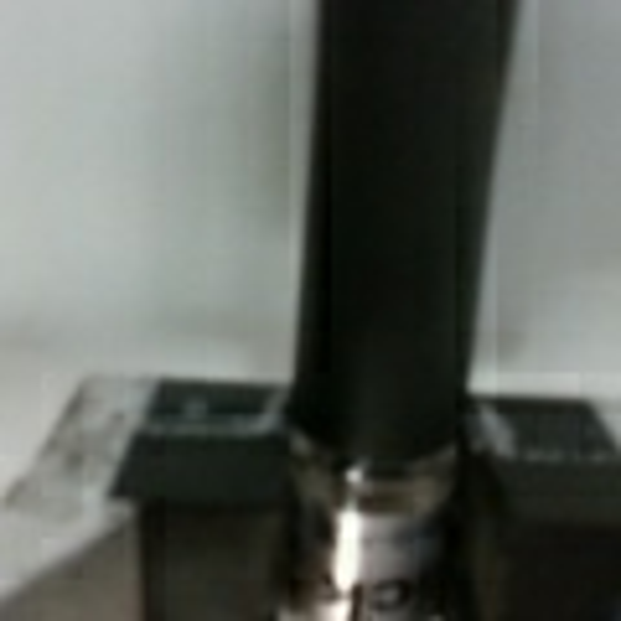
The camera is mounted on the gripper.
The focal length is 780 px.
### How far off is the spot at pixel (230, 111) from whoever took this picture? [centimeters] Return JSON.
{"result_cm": 7.2}

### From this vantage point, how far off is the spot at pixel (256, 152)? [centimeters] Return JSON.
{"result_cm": 7.4}

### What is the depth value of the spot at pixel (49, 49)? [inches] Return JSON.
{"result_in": 2.8}

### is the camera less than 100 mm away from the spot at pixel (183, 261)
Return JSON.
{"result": true}

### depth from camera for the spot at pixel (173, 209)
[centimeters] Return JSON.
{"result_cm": 8.0}

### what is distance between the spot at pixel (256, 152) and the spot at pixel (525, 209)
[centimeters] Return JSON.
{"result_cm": 2.7}

